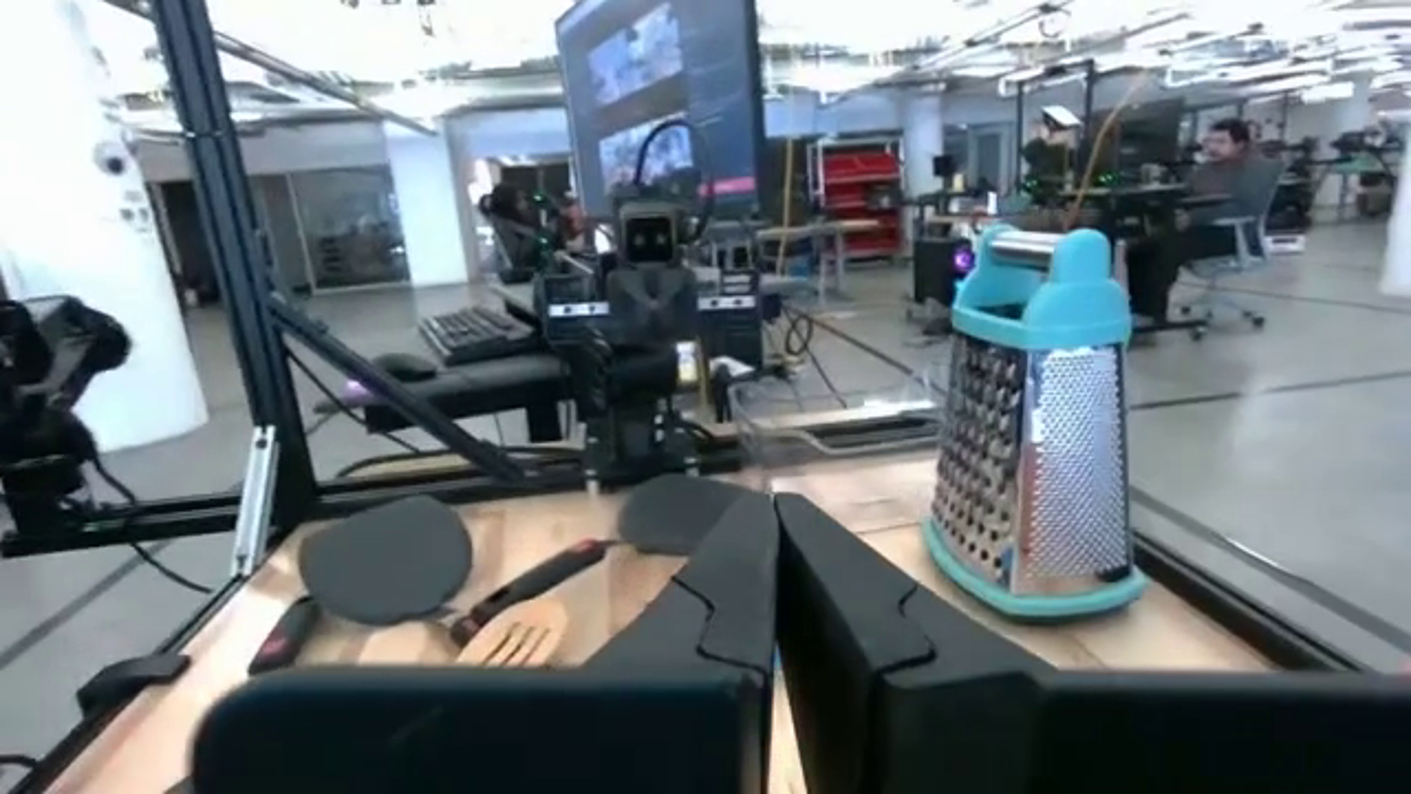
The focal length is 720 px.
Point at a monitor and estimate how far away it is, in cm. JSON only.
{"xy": [658, 93], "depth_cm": 113.7}
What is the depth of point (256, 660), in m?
0.467
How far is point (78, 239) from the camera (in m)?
3.193
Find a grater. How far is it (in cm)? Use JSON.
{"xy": [1037, 420], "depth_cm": 45.2}
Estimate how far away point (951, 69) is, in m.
5.245
